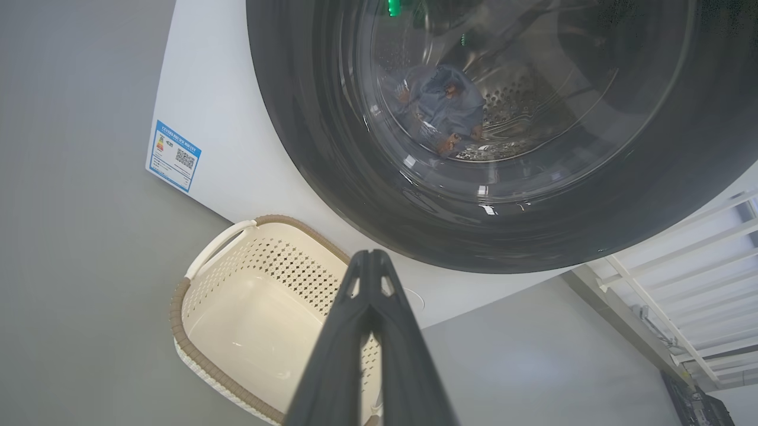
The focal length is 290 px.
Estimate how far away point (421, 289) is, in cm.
51.3
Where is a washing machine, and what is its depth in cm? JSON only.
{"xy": [488, 136], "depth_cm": 41.1}
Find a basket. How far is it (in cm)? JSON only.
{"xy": [256, 290], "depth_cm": 48.4}
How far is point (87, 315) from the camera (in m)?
0.329
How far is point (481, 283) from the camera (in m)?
0.471
